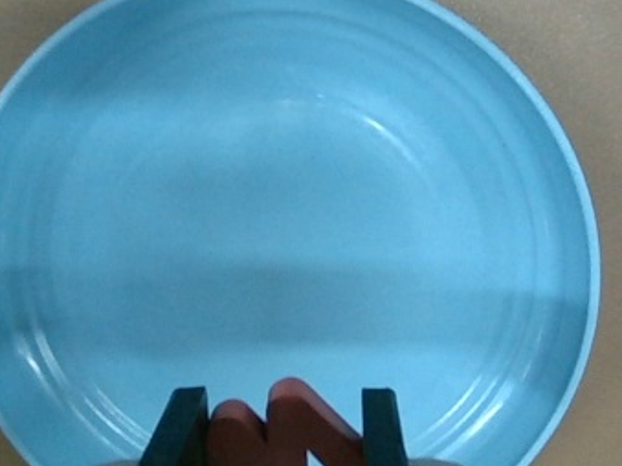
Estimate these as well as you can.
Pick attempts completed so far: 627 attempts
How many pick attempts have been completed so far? 627 attempts
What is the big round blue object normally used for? Holding or serving food
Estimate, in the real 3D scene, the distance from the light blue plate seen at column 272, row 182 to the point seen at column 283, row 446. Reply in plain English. The light blue plate seen at column 272, row 182 and the point seen at column 283, row 446 sit about 0.099 meters from each other.
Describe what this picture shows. A dark-jawed gripper holds a reddish-brown object with rounded bumps over a large light blue plate on a tan surface.
